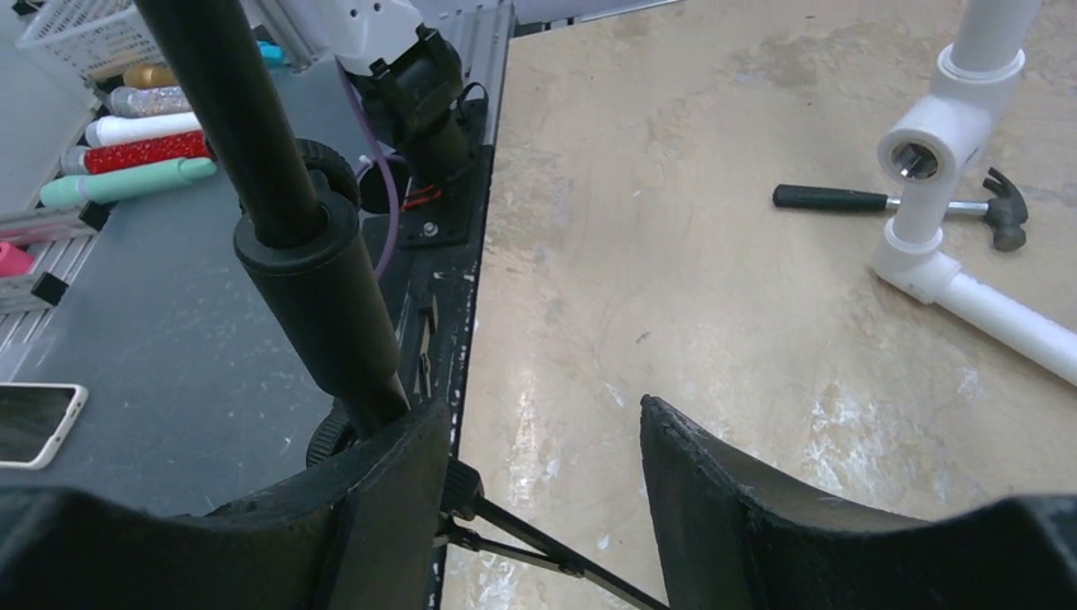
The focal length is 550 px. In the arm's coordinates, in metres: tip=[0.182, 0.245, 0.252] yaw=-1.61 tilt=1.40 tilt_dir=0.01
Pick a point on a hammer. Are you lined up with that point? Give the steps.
Hammer: pixel (1003, 210)
Spot straight below the gripper: (638, 557)
Offset right in the image ≈ 0.279 m
Offset up in the image ≈ 0.212 m
Image right, in the arm's axes = (cos(yaw), sin(yaw)) = (cos(-1.61), sin(-1.61)) = (-0.039, -0.999)
Image up, in the arm's axes = (-sin(yaw), cos(yaw)) = (0.999, -0.039)
Move = offset right × image right + offset up × image up = 0.279 × (-0.039, -0.999) + 0.212 × (0.999, -0.039) = (0.201, -0.287) m
New position = tip + move = (0.182, 0.245) + (0.201, -0.287) = (0.383, -0.042) m
Length of the move = √(0.201² + (-0.287)²) = 0.350 m
Lined up (within 0.02 m)? 0.350 ≥ 0.02, so no
